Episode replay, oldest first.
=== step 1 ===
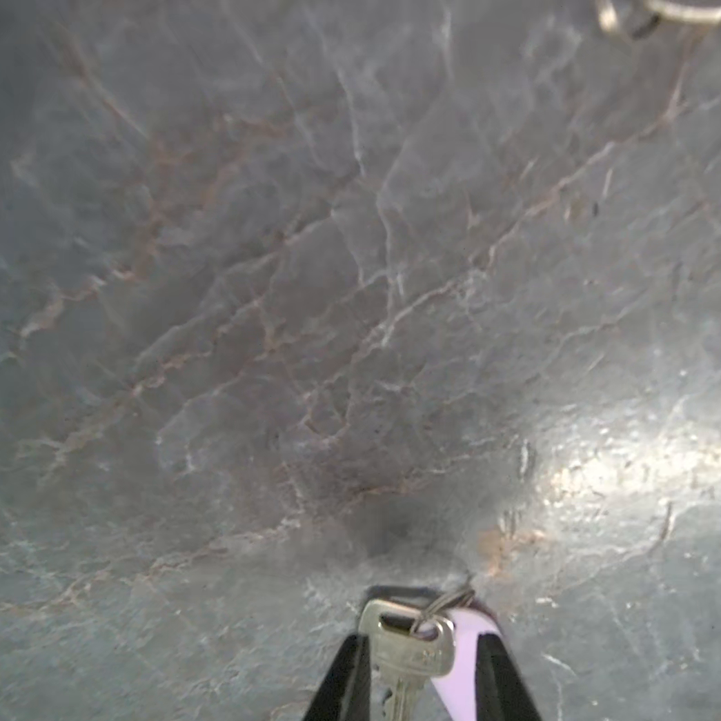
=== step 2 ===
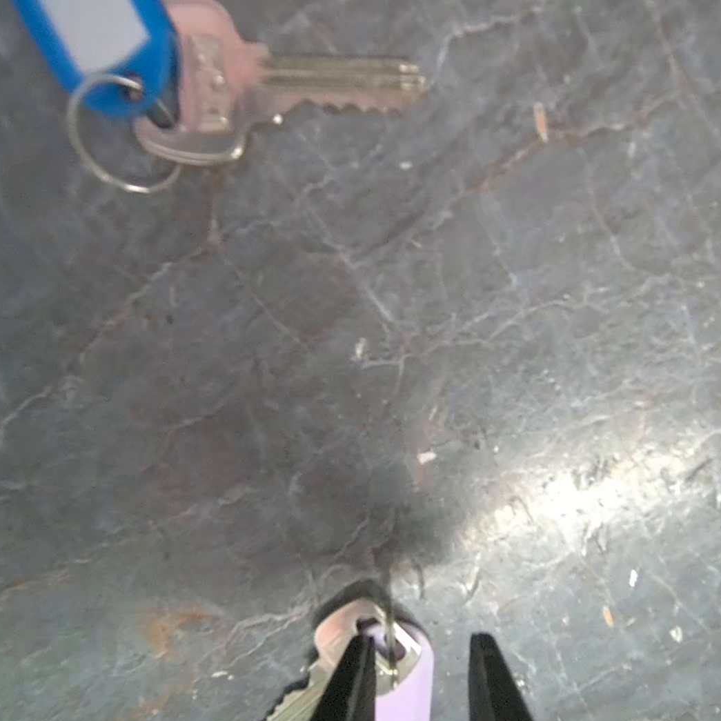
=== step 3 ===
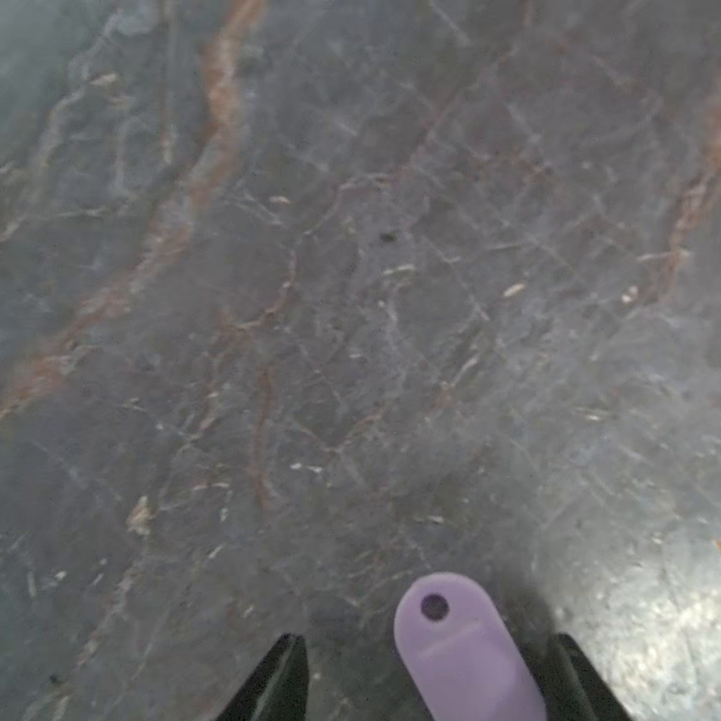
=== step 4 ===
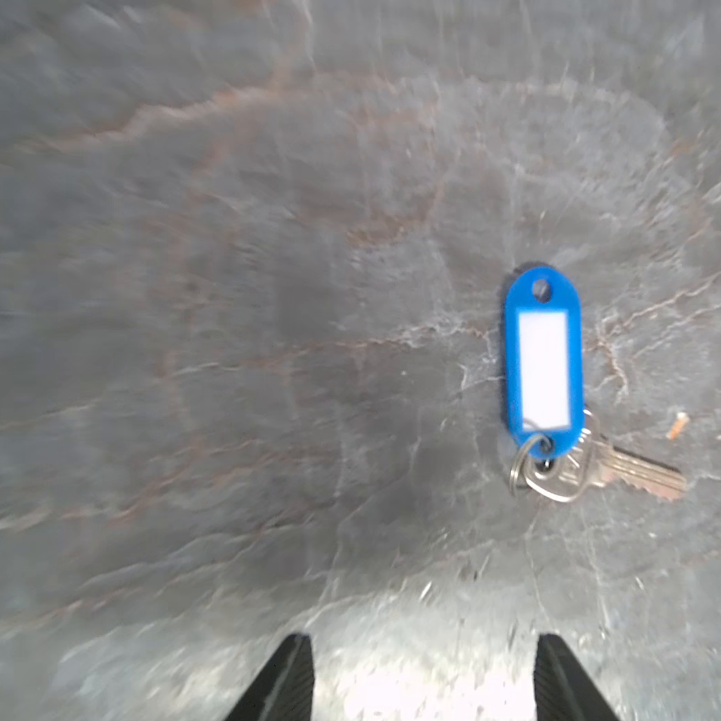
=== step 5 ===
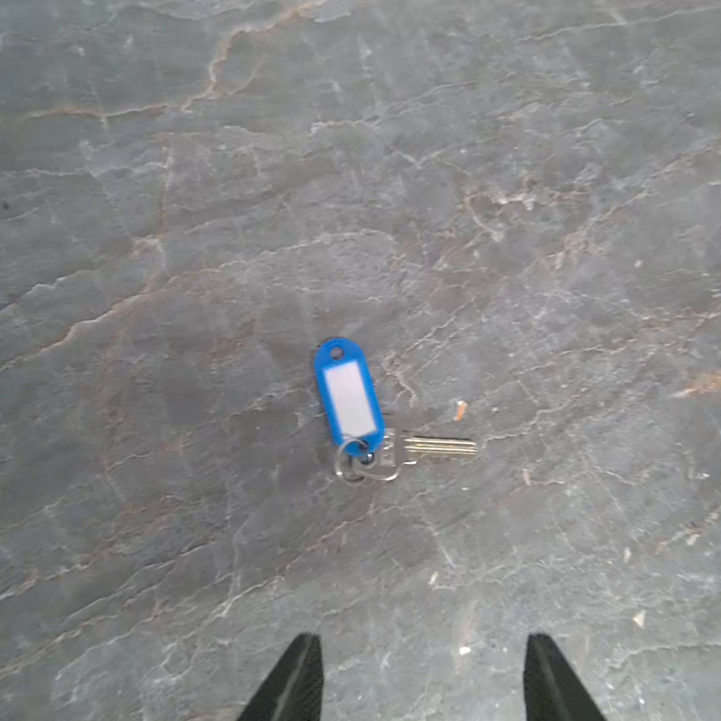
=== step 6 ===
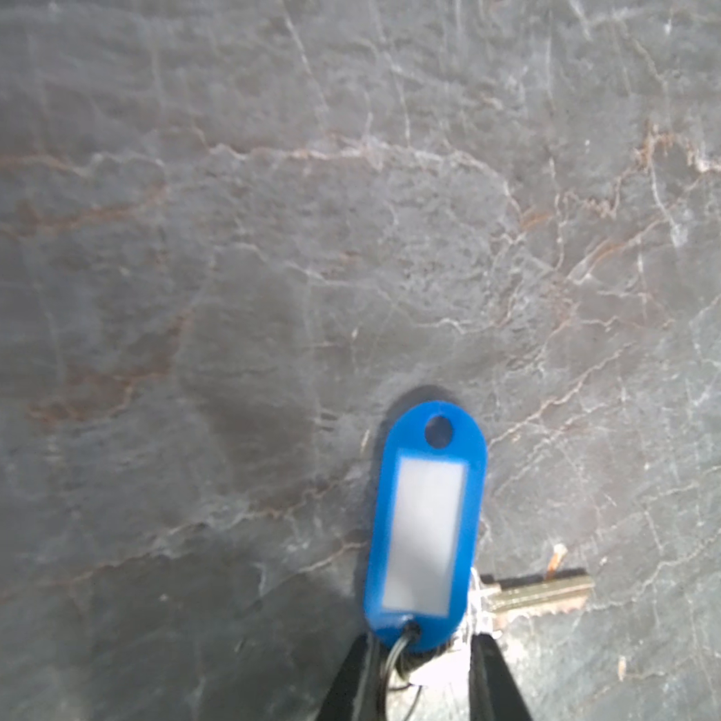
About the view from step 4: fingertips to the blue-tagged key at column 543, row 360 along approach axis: 5.5 centimeters
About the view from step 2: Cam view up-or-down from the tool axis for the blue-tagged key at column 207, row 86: up
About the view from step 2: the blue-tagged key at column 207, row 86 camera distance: 8.5 centimeters
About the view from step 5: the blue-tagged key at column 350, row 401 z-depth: 19.3 centimeters
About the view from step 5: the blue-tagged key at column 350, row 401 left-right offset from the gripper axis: 2.7 centimeters left
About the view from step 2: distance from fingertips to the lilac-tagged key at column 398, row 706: 3.8 centimeters
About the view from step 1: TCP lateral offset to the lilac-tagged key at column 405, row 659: 0.3 centimeters left
